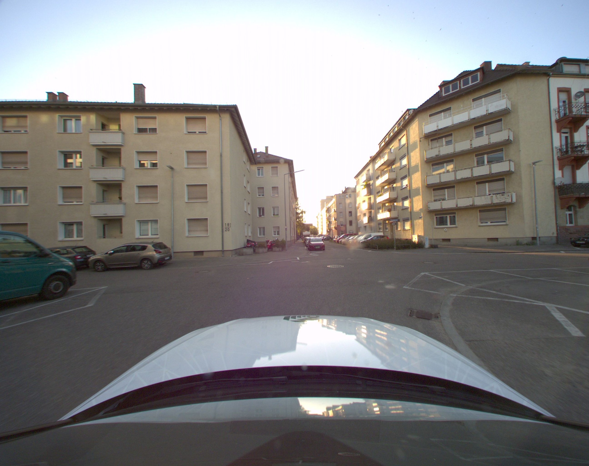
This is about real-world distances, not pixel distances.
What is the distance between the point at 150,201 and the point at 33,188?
8.61 metres

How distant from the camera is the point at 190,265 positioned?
15.1 metres

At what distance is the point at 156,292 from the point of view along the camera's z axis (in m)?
6.36

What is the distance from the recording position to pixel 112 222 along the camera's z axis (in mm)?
18510

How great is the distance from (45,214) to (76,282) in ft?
54.0

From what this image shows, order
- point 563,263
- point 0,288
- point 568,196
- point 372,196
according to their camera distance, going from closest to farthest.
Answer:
point 0,288
point 563,263
point 568,196
point 372,196

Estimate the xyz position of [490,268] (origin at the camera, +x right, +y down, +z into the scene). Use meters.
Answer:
(7.91, 1.48, 9.09)

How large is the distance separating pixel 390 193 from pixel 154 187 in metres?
28.9

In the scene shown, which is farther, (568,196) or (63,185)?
(568,196)

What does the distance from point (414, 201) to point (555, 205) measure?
11.7m

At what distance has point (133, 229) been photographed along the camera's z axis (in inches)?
686

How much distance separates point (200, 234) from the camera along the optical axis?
17996mm

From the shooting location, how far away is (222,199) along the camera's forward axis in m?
17.8

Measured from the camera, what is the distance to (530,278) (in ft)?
22.9

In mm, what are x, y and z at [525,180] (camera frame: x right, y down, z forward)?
(20526, -4605, 19977)

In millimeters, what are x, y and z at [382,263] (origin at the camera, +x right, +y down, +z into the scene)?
(4531, 1696, 11930)

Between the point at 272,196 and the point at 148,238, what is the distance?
19913 millimetres

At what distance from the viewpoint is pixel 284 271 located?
972cm

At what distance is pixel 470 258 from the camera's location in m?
12.5

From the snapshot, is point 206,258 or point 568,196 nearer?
point 206,258

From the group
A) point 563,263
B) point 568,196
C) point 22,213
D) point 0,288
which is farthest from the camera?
point 568,196

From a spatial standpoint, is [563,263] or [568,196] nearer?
[563,263]

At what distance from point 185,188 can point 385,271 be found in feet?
53.7
